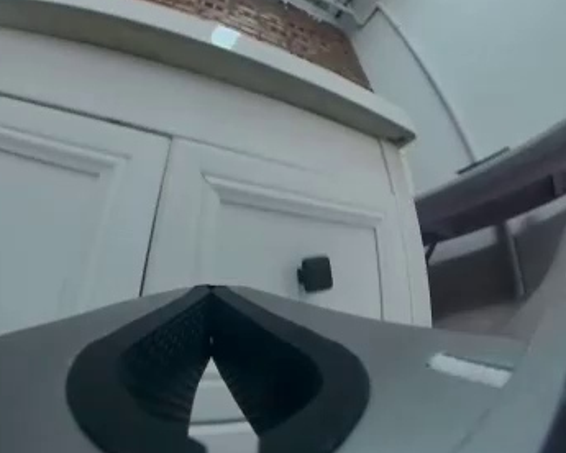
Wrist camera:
Is a cabinet visible? Reply YES or NO. YES
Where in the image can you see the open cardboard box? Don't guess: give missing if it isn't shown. missing
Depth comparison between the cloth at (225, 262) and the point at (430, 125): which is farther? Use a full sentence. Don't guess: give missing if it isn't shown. missing
